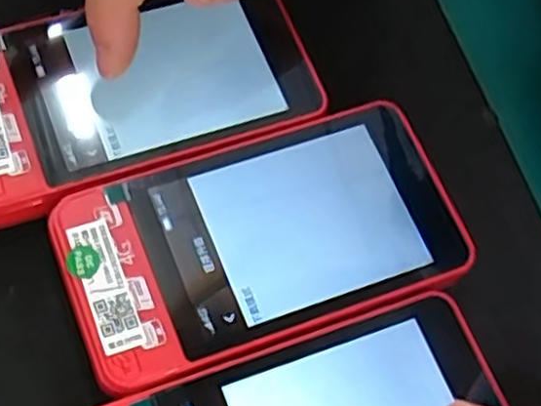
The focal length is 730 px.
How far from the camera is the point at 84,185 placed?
21.1 cm

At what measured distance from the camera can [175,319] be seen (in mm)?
202

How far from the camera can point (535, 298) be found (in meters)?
0.248

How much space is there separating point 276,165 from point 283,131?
0.037ft

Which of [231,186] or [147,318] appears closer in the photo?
[147,318]

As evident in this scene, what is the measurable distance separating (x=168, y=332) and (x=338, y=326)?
0.161 ft

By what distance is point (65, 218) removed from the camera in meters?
0.207

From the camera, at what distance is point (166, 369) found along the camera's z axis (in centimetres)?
19.5

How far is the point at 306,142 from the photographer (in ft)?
0.770

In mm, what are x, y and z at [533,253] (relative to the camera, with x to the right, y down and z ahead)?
(84, 17, 254)

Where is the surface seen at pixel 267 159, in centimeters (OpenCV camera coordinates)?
(-0.2, -1.3, 23.0)

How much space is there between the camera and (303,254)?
22.1 centimetres

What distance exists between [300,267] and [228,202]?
0.029 meters

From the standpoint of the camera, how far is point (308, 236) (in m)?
0.225

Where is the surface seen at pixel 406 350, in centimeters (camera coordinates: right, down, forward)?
(3.9, 4.3, 21.8)

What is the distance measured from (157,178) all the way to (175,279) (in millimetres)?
32

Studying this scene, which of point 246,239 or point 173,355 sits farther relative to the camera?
point 246,239

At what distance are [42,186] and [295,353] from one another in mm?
88

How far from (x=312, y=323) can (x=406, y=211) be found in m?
0.050

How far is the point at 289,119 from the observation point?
23.6 cm
